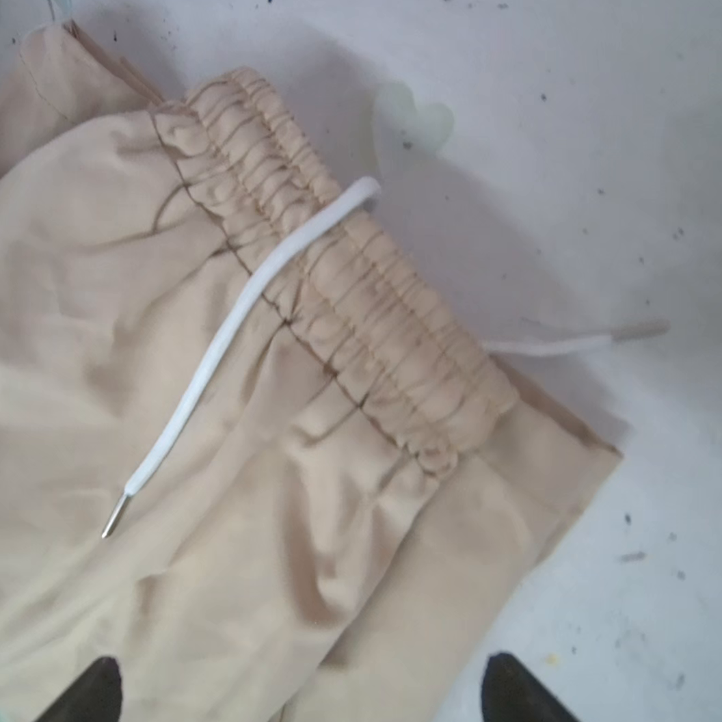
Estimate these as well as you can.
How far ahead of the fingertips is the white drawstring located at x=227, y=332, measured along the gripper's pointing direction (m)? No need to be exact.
The white drawstring located at x=227, y=332 is 0.09m ahead.
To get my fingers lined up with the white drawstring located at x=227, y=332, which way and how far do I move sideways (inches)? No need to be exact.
1in left, more or less.
